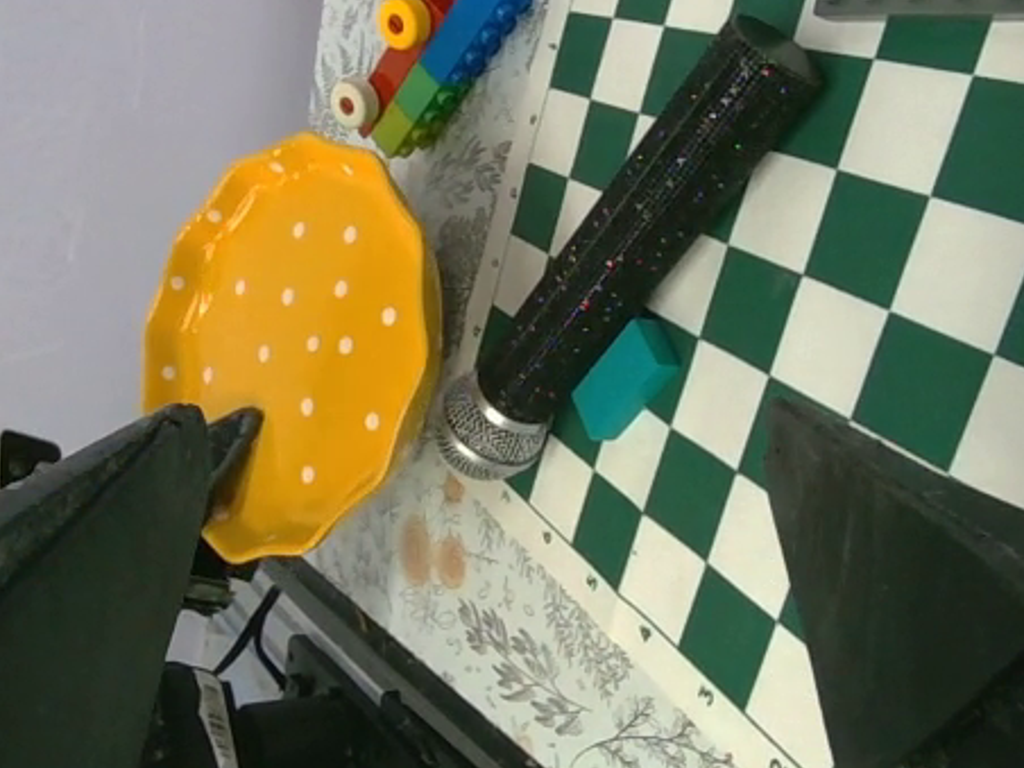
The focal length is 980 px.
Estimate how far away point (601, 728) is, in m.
0.40
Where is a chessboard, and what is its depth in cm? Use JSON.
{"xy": [997, 259], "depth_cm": 27.5}
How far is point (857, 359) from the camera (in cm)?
31.2
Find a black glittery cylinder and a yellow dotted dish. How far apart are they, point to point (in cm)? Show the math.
Black glittery cylinder: at (744, 96), depth ≈ 32.2 cm
Yellow dotted dish: at (297, 304), depth ≈ 46.7 cm
Gap across the image ≈ 18.8 cm
Depth gap = 46.7 - 32.2 = 14.5 cm
Total distance = √(gap across the image² + depth gap²) = √(18.8² + 14.5²) = 23.7 cm
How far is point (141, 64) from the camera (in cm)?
78.6
